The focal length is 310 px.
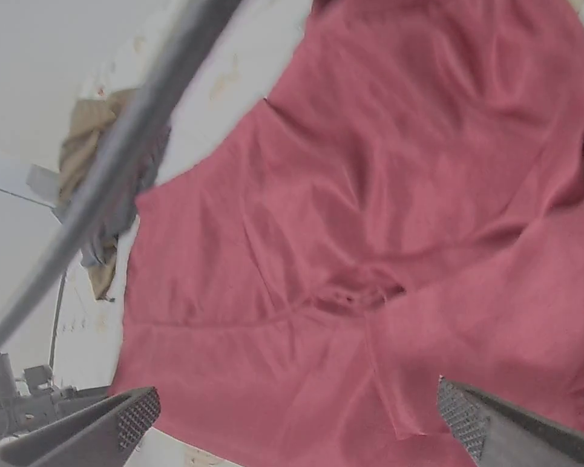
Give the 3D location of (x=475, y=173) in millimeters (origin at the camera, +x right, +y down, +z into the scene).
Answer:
(111, -37, 171)

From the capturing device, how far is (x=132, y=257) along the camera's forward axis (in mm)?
490

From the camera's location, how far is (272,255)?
263 mm

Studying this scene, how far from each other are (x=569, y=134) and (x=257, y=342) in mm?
261

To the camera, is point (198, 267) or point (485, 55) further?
point (198, 267)

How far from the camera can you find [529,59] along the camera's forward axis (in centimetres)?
13.7

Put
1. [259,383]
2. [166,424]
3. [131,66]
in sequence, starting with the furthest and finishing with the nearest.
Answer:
1. [131,66]
2. [166,424]
3. [259,383]

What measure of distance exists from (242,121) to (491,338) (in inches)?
9.64

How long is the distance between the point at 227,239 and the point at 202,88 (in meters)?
0.366

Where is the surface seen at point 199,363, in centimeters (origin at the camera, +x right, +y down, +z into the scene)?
(-9.5, 13.2, 29.9)

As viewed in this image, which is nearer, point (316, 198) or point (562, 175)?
point (562, 175)

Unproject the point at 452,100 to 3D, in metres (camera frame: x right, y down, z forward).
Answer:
(0.106, -0.088, 0.183)

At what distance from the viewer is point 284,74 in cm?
23.1

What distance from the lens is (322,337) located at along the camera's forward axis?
21.0 centimetres

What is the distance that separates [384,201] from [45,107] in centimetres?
184.0

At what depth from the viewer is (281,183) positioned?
0.257 metres

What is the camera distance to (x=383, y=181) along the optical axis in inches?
8.41

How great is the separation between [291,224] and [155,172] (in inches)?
16.04

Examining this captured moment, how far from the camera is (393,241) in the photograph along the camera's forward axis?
0.195 meters

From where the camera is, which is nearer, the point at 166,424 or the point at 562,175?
the point at 562,175

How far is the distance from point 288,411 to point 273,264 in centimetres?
11.7

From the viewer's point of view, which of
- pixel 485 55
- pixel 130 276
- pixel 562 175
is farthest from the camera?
pixel 130 276

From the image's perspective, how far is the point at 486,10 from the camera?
0.541 ft
